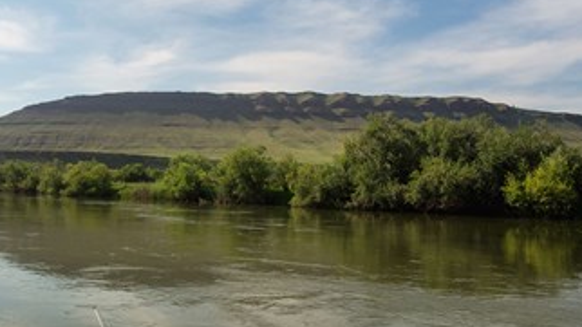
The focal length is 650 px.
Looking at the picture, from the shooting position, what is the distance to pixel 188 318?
1468 centimetres

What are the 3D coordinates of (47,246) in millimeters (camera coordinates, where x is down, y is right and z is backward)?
(3579, -10399, -26699)

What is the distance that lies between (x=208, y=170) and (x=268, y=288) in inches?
2276

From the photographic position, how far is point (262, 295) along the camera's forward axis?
1785 centimetres

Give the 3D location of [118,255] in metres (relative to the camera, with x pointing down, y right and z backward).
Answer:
(3.65, -6.79, -24.92)

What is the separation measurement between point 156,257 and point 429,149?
4174cm

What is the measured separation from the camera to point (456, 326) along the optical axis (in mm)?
15080

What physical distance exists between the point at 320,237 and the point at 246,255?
8.89m

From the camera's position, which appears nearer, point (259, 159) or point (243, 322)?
point (243, 322)

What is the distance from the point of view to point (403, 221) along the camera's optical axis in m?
48.3

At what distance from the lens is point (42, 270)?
20.5 m

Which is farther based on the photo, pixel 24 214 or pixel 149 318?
pixel 24 214

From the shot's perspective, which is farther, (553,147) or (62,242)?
(553,147)

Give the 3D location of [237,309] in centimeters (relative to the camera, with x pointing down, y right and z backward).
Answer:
(360, -132, -1589)

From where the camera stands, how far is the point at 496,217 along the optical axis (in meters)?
54.1

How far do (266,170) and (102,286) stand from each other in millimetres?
51094

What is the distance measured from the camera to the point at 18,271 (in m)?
19.9

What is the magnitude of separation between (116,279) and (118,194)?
59.5m

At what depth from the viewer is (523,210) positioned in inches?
2178

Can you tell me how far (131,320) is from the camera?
46.6 feet

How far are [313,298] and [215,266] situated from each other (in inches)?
248

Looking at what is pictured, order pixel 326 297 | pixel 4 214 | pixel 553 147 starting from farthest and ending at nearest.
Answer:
1. pixel 553 147
2. pixel 4 214
3. pixel 326 297

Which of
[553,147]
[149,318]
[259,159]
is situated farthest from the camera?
[259,159]
